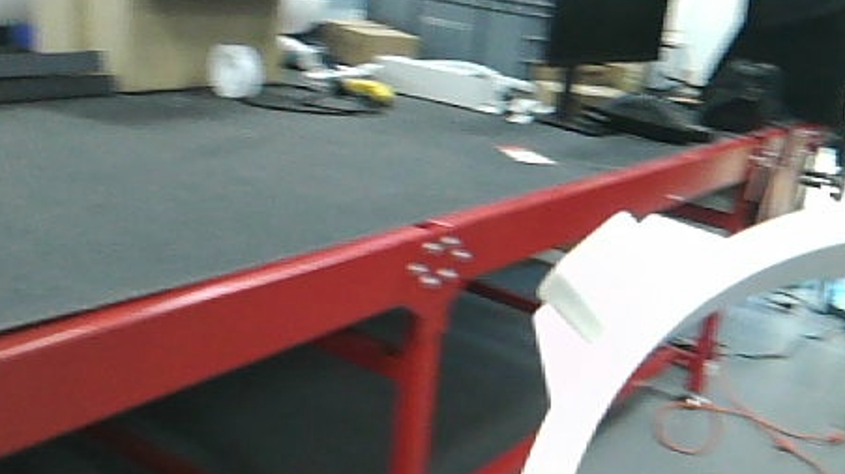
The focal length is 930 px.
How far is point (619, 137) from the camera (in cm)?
205.6
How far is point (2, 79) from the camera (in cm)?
158.9
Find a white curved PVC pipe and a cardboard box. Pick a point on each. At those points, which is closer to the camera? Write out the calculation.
White curved PVC pipe: pixel (834, 242), depth ≈ 12.7 cm
Cardboard box: pixel (356, 42), depth ≈ 235.4 cm
Comparison: 12.7 < 235.4
Closer to the camera: white curved PVC pipe
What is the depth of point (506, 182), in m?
1.56
